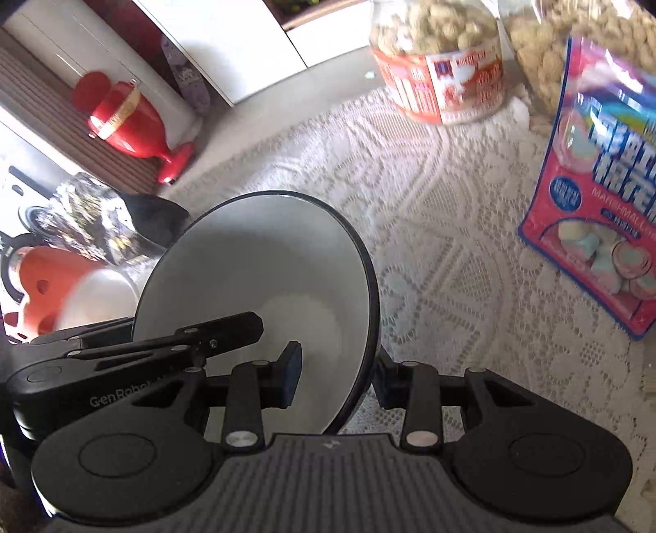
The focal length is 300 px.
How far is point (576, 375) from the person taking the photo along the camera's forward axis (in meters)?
0.135

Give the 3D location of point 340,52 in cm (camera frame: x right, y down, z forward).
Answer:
(3.9, -104.1, 114.3)

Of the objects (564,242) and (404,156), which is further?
(404,156)

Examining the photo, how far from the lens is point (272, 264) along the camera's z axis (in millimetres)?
161

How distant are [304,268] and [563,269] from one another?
0.166 metres

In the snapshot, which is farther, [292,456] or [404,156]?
[404,156]

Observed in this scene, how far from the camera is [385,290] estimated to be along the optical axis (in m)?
0.212

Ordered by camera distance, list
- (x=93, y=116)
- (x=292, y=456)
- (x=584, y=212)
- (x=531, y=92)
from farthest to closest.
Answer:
(x=93, y=116) → (x=531, y=92) → (x=584, y=212) → (x=292, y=456)

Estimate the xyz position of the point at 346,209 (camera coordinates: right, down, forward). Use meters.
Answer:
(0.012, -0.056, 0.253)

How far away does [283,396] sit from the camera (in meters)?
0.091

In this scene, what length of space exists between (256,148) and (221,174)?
56 mm

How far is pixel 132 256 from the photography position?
332 millimetres

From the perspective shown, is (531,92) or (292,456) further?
(531,92)

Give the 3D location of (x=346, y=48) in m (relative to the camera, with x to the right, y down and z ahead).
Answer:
(0.065, -1.054, 1.131)

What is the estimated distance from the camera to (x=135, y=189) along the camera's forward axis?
1.254m

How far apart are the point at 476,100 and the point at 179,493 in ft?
0.968

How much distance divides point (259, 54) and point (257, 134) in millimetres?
447

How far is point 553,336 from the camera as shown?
151 mm

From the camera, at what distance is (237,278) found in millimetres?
167

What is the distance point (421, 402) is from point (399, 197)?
19.5cm

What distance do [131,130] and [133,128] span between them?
0.012m

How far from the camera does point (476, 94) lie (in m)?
0.204

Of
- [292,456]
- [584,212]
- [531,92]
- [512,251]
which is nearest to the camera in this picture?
[292,456]
